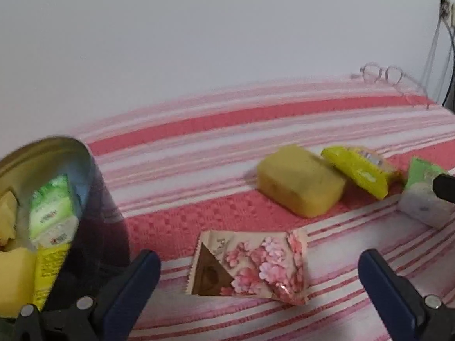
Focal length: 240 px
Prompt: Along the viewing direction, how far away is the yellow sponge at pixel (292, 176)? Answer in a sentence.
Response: Along the camera's viewing axis, the yellow sponge at pixel (292, 176) is 19.3 centimeters out.

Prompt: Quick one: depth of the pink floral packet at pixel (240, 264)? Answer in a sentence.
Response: The z-distance from the camera to the pink floral packet at pixel (240, 264) is 13.8 centimeters.

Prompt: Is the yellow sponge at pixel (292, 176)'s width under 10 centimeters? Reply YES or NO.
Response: YES

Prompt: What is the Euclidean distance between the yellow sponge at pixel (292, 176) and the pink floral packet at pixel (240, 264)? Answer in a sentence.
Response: The pink floral packet at pixel (240, 264) lies at a distance from the yellow sponge at pixel (292, 176) of about 8.7 centimeters.

